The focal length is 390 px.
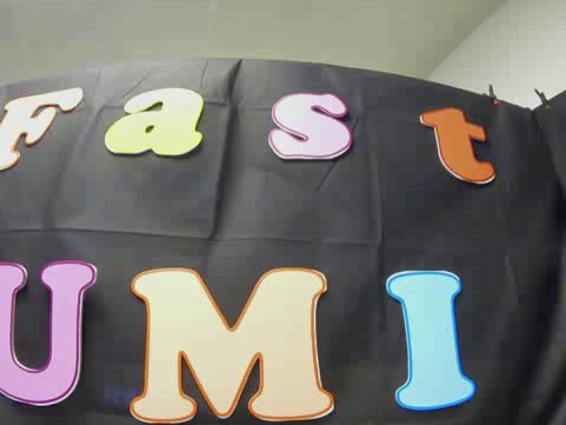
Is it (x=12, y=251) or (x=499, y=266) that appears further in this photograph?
(x=499, y=266)

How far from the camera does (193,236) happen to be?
0.712 meters

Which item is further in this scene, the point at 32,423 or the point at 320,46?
the point at 320,46

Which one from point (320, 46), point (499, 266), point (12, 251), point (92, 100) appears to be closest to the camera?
point (12, 251)

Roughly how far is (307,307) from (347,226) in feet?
0.735

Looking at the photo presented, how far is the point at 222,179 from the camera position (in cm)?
80.0

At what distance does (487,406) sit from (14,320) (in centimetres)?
94.9

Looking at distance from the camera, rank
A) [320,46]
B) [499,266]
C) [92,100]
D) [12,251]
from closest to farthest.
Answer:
[12,251]
[499,266]
[92,100]
[320,46]

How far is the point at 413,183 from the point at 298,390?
60.9 centimetres

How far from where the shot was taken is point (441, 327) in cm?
65.3

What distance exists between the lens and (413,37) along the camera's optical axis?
102.82 inches

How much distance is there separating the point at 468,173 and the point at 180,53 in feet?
7.831

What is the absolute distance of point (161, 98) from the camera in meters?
0.926

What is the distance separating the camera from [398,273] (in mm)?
718

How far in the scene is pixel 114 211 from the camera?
0.697 metres

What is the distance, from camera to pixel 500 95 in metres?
1.735

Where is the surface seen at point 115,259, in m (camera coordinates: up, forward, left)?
(-0.084, 0.648, 0.311)

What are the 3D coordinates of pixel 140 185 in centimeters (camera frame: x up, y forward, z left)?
(7.5, 74.0, 29.0)

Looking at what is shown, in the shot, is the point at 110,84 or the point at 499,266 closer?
the point at 499,266

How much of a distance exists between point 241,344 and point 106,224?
37.1 cm

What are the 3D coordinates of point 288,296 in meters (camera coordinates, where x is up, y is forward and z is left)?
(-0.170, 0.663, -0.010)

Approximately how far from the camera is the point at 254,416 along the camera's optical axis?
20.86 inches

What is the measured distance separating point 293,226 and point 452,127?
66.8cm
